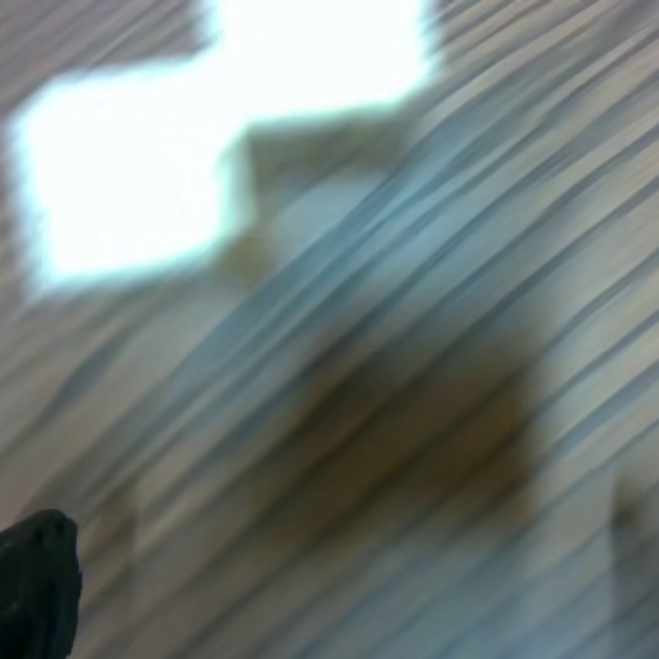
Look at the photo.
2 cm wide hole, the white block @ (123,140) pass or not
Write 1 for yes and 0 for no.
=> 0
